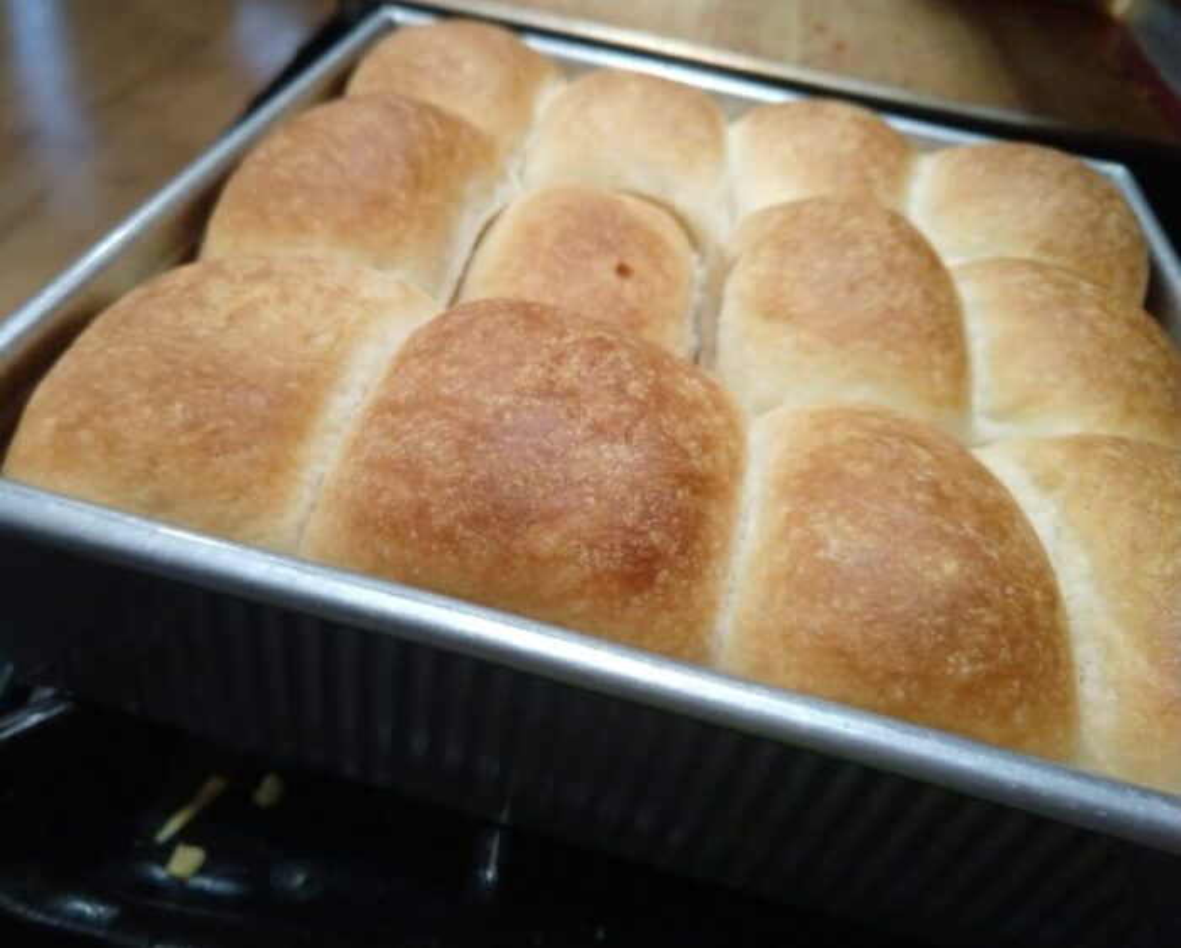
What's the range from the camera to the baked dinner roll at [542, 476]? Measure in m. Answer in a sentence.
Looking through the camera, the baked dinner roll at [542, 476] is about 0.227 m away.

Looking at this photo, what's the depth of the surface at [56, 803]? Measure in m. Answer in a sentence.
The z-distance from the camera to the surface at [56, 803] is 0.242 m.

Would the surface at [302, 240] be farther from the viewpoint than the surface at [1143, 768]?
yes

